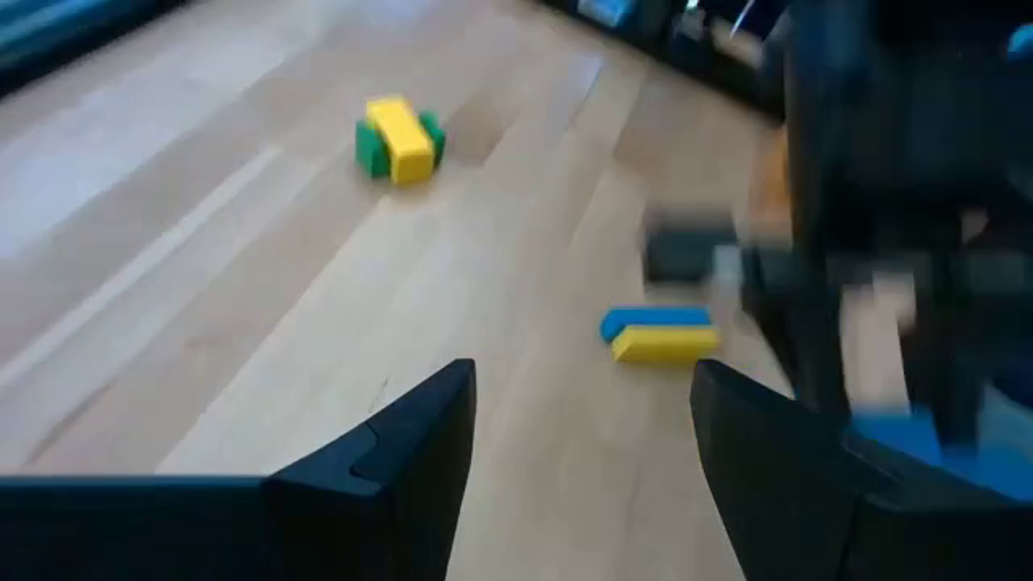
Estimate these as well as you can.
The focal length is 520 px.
Turn the image a quarter turn counterclockwise. Which of the yellow-and-blue block at (651,333) or the long yellow block at (393,118) would then be further left? -> The long yellow block.
Should I tell a person facing the camera to turn to their right from the long yellow block at (393,118) to find the yellow-and-blue block at (651,333)? -> No.
